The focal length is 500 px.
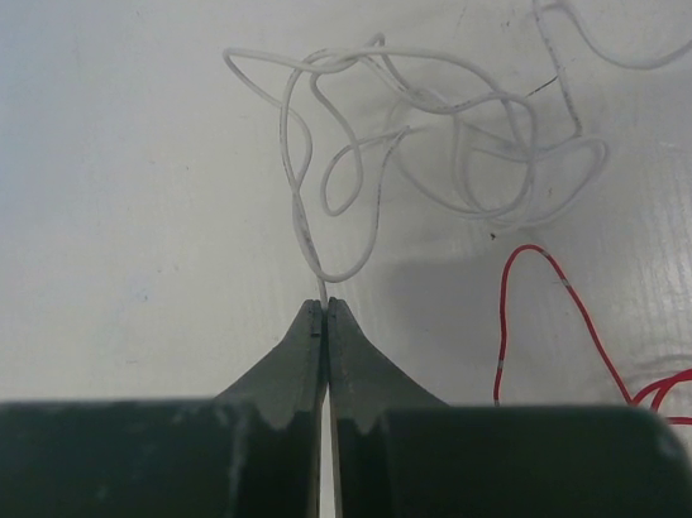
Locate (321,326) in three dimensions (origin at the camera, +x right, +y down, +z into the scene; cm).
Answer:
(-0.6, 1.6, 12.0)

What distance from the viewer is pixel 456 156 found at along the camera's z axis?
7.00 inches

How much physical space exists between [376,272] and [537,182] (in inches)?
2.63

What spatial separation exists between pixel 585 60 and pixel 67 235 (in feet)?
0.889

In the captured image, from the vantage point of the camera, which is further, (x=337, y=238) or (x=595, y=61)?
(x=337, y=238)

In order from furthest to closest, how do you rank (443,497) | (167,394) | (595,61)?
(167,394) → (595,61) → (443,497)

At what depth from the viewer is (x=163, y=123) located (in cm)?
24.1

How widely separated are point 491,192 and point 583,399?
75 mm

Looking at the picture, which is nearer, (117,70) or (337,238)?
(337,238)

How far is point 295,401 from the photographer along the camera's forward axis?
76mm

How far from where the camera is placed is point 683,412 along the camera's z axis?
5.99 inches

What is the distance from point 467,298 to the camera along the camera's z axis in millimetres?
179

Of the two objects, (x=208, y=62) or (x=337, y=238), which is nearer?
(x=337, y=238)

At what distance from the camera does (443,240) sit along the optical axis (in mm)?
182

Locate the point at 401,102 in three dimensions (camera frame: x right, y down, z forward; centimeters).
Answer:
(2.1, -5.9, 18.6)

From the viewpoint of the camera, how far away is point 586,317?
0.532 feet

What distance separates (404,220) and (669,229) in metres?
0.085

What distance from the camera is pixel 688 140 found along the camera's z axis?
0.484 ft

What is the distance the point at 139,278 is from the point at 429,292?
155 millimetres

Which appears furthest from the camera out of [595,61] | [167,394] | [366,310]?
[167,394]

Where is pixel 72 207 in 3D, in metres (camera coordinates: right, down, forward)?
(-0.156, -0.029, 0.275)

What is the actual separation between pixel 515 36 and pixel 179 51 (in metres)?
0.155

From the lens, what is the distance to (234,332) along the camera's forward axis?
0.750ft
